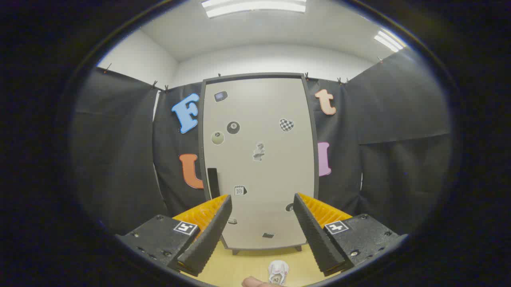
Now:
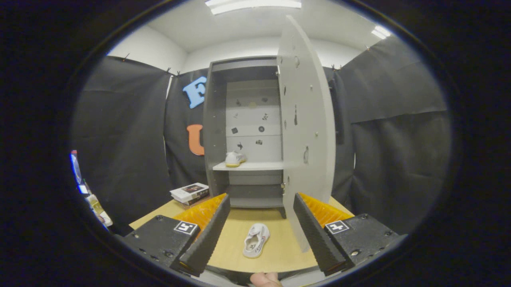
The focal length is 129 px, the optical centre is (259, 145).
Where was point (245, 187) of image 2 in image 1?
hidden
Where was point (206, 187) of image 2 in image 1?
hidden
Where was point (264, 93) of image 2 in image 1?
hidden
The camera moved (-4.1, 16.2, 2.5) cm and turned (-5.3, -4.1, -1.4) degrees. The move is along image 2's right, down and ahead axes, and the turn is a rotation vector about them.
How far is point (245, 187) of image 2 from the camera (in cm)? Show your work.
Match in image 1: hidden, so can't triangulate
Depth by eye: about 76.8 cm
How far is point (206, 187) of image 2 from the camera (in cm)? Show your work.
Match in image 1: hidden, so can't triangulate
Depth by eye: about 79.0 cm
